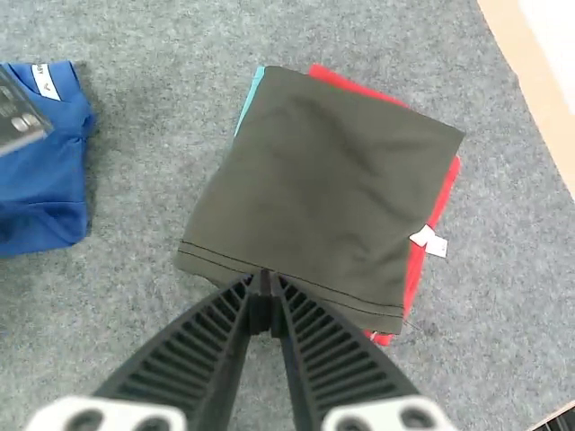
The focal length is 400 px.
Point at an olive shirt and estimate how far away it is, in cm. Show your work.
Position in the image: (333, 189)
Edge pixels: (221, 166), (417, 230)
Span in pixels = √((417 - 221)² + (230 - 166)²) = 206 px
Physical span ≈ 14.5 cm
Depth = focal length × physical span / span in pixels = 400 × 14.5 / 206 = 28.2 cm
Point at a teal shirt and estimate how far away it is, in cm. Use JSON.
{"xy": [251, 100], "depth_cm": 31.9}
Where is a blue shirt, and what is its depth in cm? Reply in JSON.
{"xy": [41, 180], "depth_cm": 28.9}
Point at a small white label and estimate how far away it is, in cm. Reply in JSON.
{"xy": [427, 241], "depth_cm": 29.1}
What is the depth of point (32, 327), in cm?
28.2
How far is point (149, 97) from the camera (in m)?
0.34
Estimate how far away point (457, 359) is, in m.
0.34
